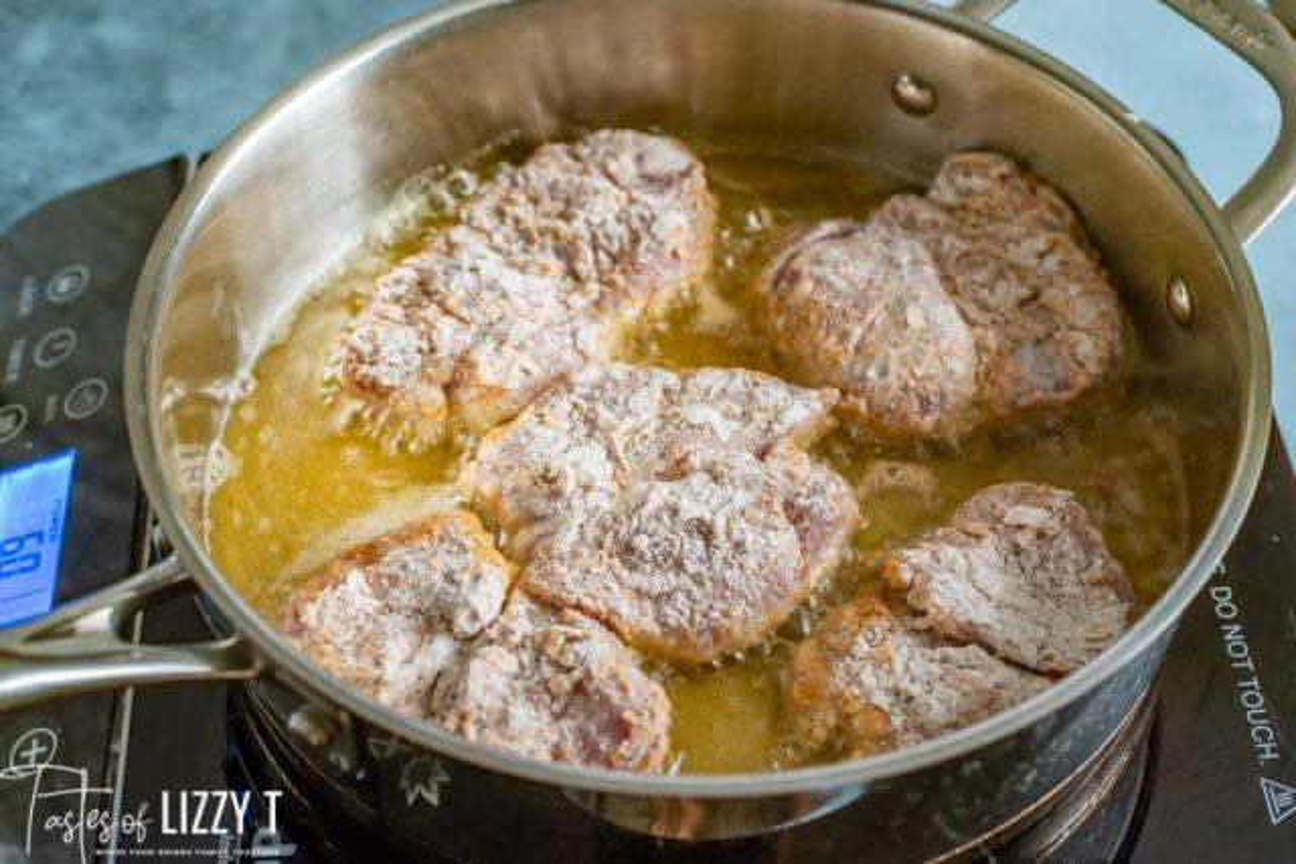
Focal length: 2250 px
Input: the depth at the breaded pork tenderloin piece at (669, 502) (meters)? Leave out the unit.
Output: 0.568
Input: How far from the camera would you say the surface at (57, 474) is (meters)? Leave out the unit.
Output: 0.611
Input: Need depth of the surface at (752, 690) from the camera. (Unit: meters) Leave out the unit.
Output: 0.553
Input: Distance of the surface at (983, 353) from the lens (meters)? Leave out the unit.
Output: 0.604
Input: Say whether the surface at (975, 638) is located less than 0.3 meters from the camera that shot this. Reply YES or NO.
Output: NO
